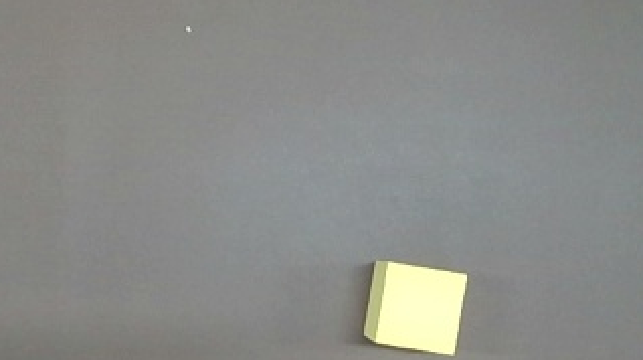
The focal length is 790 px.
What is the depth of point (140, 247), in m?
0.65
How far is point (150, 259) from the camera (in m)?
0.65
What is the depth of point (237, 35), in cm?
64.9
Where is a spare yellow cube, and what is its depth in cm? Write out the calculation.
Pixel: (415, 308)
Opposite edges: (368, 300), (460, 315)
Apparent size = sqrt((460 - 368)**2 + (315 - 300)**2) = 93 px
Physical size ~ 6.9 cm
Depth = focal length * physical size / apparent size = 790 * 6.9 / 93 = 58.6 cm
